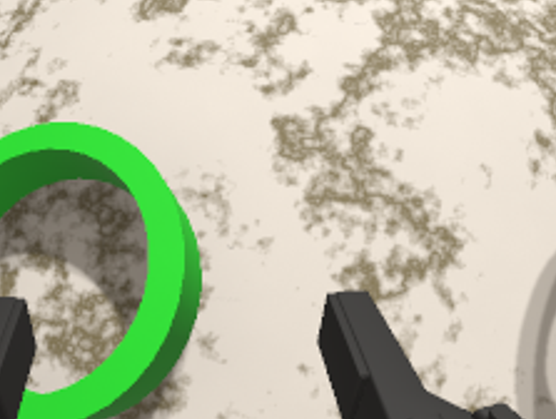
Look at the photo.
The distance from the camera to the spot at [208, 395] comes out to 0.140 m.
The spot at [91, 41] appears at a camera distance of 0.189 m.
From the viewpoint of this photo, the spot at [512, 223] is 0.153 m away.
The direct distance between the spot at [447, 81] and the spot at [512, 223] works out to 0.056 m.
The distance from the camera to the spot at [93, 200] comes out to 0.164 m.
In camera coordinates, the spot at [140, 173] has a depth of 0.140 m.
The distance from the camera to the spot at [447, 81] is 0.173 m.
